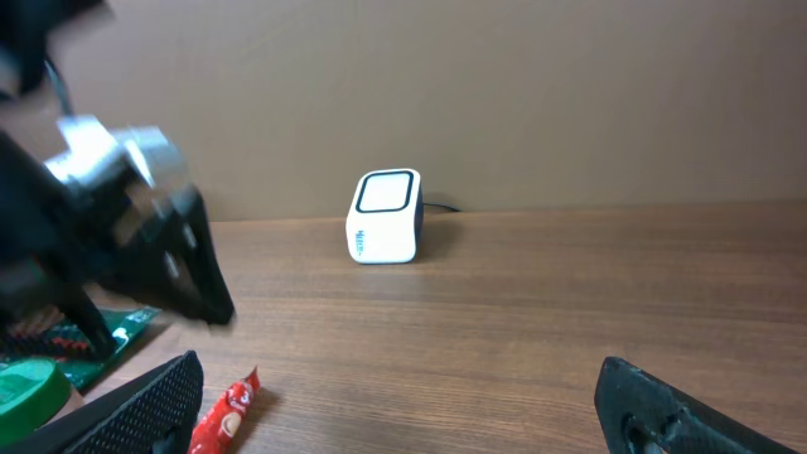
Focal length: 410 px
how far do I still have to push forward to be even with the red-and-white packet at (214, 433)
135 mm
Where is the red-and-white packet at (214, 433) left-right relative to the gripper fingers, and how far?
left: 137 mm
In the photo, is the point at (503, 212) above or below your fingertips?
above
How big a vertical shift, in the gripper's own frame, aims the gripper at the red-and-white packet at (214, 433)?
down: 191 mm
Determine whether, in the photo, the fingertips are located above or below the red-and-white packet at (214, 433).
above
